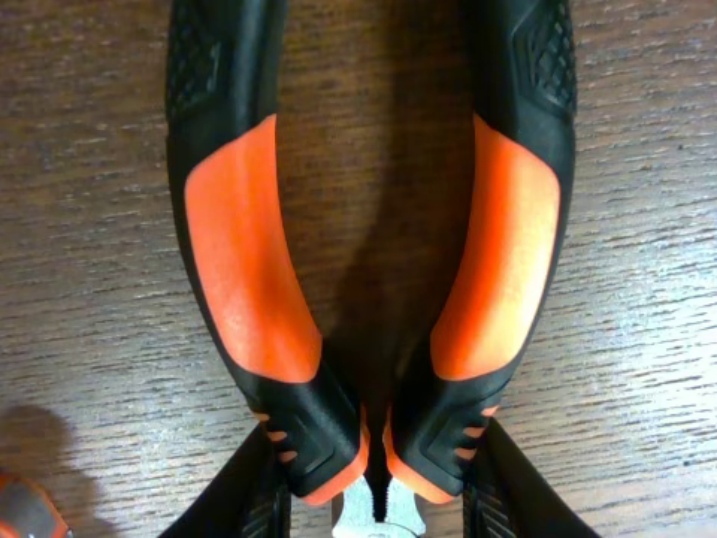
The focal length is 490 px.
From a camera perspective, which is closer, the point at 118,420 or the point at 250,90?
the point at 250,90

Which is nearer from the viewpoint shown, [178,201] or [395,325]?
[178,201]

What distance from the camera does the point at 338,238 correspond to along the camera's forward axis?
0.267ft

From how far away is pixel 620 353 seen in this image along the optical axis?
0.301ft

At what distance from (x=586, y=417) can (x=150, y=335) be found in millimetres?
88

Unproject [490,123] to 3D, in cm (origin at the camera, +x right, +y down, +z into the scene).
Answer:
(1.8, -2.0, 6.4)

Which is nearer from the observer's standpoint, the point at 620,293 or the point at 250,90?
the point at 250,90

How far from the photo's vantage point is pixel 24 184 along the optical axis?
0.078 m

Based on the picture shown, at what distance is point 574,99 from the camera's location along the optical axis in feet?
0.203

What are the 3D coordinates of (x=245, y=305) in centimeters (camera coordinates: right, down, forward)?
(-1.6, 0.5, 6.8)

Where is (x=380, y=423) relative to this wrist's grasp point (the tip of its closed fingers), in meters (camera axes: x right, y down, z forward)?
(0.001, -0.003, 0.002)

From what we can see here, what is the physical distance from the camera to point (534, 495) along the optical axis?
2.42 inches

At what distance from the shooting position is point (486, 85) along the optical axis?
0.207ft

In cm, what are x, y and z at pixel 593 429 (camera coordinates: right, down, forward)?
(5.0, 3.4, 10.0)

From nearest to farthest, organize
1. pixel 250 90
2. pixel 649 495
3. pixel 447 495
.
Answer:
pixel 250 90, pixel 447 495, pixel 649 495

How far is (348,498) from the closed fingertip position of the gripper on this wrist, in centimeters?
1.4

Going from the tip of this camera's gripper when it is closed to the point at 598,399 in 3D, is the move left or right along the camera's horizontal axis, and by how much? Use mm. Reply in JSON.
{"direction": "right", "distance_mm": 46}

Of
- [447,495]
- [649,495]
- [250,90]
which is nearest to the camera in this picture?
[250,90]

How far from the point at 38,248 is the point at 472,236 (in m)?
0.072

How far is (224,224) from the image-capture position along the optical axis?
6.4 centimetres

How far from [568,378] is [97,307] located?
8.9cm

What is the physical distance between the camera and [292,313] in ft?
0.233

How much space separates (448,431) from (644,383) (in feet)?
0.154

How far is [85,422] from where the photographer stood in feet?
0.325

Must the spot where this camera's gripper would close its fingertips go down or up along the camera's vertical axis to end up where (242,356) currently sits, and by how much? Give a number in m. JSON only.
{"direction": "up", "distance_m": 0.021}

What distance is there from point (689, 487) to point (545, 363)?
5.3 centimetres
